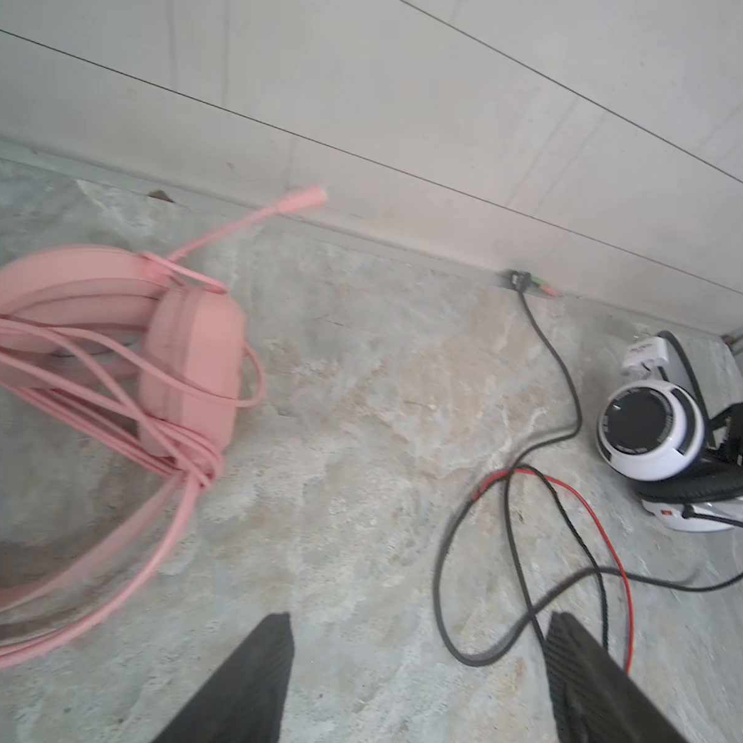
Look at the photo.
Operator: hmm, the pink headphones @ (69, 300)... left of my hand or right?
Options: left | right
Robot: left
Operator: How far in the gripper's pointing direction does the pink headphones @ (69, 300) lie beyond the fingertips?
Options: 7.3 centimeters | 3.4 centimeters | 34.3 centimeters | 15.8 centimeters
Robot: 15.8 centimeters
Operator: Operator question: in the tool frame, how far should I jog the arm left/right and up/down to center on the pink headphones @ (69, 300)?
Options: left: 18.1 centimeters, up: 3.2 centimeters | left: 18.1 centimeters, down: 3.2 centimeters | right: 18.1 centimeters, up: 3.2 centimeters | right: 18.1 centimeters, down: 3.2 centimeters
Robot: left: 18.1 centimeters, up: 3.2 centimeters
